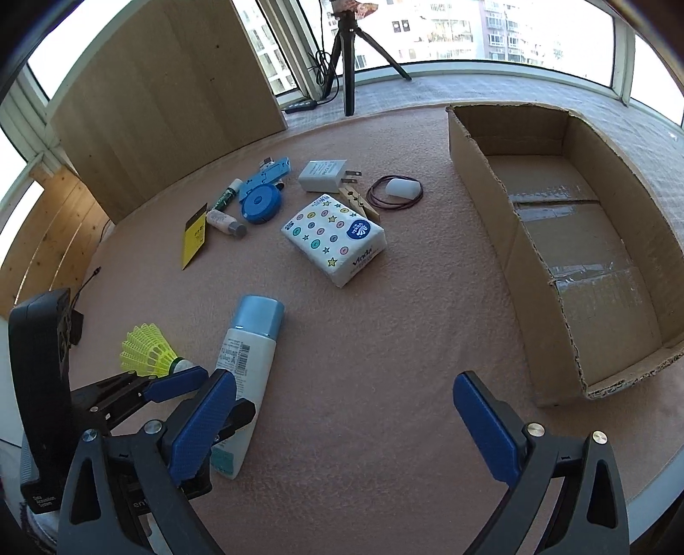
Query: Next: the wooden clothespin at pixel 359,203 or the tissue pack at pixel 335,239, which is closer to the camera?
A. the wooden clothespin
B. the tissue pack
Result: B
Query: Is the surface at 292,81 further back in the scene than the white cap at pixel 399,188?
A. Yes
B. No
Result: A
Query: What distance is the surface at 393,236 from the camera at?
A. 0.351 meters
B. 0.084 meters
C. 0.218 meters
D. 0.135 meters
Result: C
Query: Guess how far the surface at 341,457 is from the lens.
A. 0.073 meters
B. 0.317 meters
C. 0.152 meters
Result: C
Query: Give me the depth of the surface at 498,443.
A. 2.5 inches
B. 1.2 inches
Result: A
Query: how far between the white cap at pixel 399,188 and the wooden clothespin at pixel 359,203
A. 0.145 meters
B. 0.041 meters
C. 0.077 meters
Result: B
